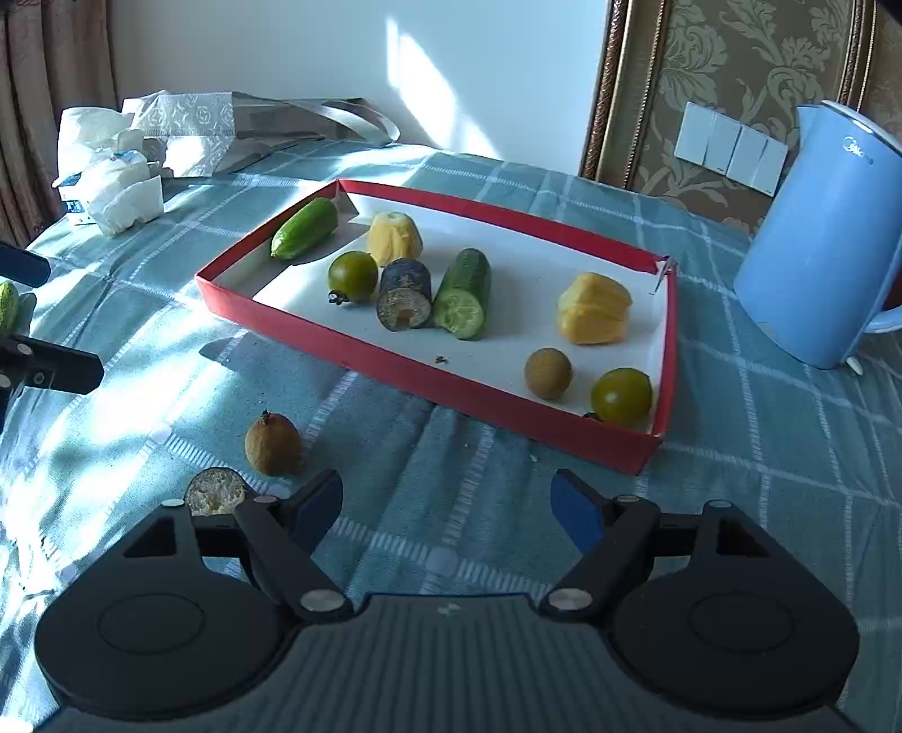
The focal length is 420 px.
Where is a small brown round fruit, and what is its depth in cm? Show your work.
Position in the image: (549, 372)
Edge pixels: (524, 373), (571, 373)
Apparent size = 571 - 524 = 47 px
Actual size ≈ 2.7 cm
Depth = focal length · actual size / apparent size = 420 · 2.7 / 47 = 24.1 cm
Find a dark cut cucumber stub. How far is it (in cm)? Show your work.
Position in the image: (461, 299)
Edge pixels: (438, 288), (488, 297)
Apparent size = √((488 - 438)² + (297 - 288)²) = 51 px
Actual size ≈ 3.2 cm
Depth = focal length · actual size / apparent size = 420 · 3.2 / 51 = 26.4 cm
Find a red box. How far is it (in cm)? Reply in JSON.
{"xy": [621, 449], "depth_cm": 19.5}
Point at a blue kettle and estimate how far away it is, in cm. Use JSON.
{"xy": [794, 291], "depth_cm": 27.2}
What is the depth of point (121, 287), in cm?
30.1
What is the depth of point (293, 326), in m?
0.238
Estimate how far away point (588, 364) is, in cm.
26.0
